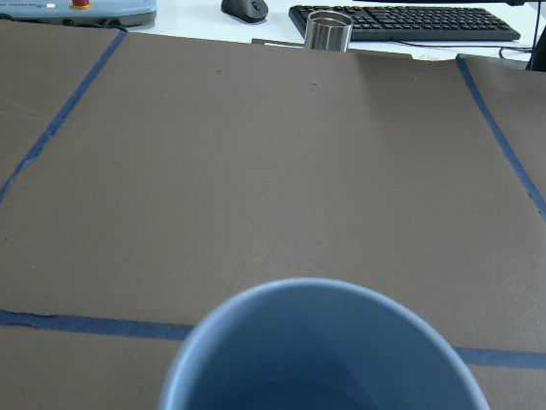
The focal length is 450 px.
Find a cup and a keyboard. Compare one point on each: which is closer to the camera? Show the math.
Cup: pixel (329, 27), depth ≈ 54.3 cm
Keyboard: pixel (374, 22), depth ≈ 84.4 cm
Depths: 54.3 < 84.4
Closer to the camera: cup
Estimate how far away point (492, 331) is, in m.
0.262
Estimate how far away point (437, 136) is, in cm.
41.3
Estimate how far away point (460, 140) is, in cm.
41.2
